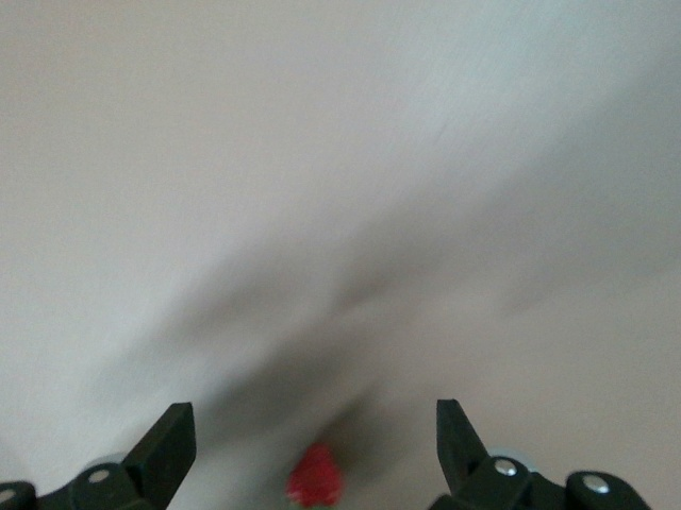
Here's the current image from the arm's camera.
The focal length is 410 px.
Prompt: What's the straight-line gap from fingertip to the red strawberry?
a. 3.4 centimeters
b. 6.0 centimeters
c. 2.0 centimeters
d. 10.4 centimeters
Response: d.

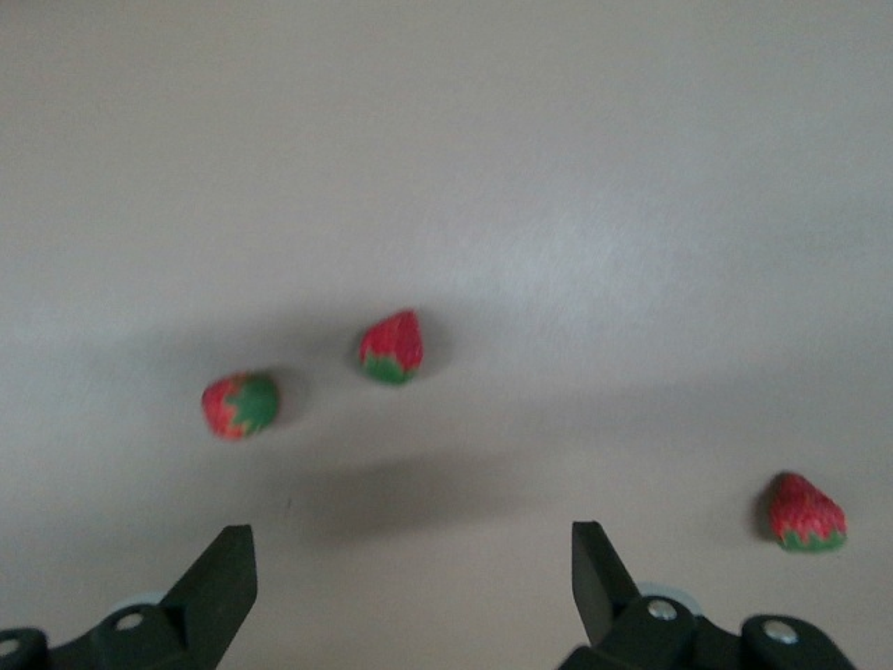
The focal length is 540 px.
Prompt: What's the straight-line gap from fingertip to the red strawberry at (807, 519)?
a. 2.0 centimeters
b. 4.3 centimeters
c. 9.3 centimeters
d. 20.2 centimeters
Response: d.

